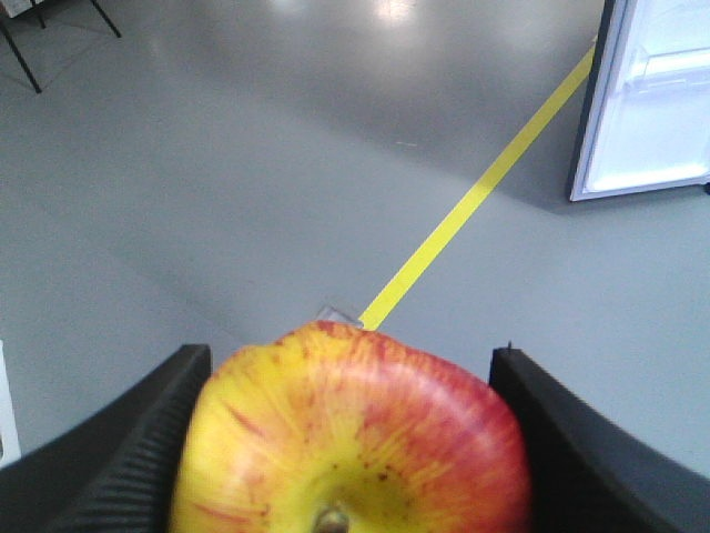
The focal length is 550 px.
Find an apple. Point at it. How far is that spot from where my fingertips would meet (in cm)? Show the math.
Where the fingertips would meet: at (355, 384), depth ≈ 12.0 cm
Apple: at (336, 428), depth ≈ 9.5 cm
Ahead = object depth - fingertip depth = 9.5 - 12.0 = -2.5 cm
Right of the fingertips ≈ -0.3 cm
Down from the fingertips ≈ 0.1 cm
Total distance = sqrt(ahead^2 + right^2 + down^2) = sqrt((-2.5)^2 + (-0.3)^2 + 0.1^2) = 2.5 cm
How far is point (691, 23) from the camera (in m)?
1.075
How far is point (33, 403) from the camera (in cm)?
130.5
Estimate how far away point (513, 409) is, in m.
0.096
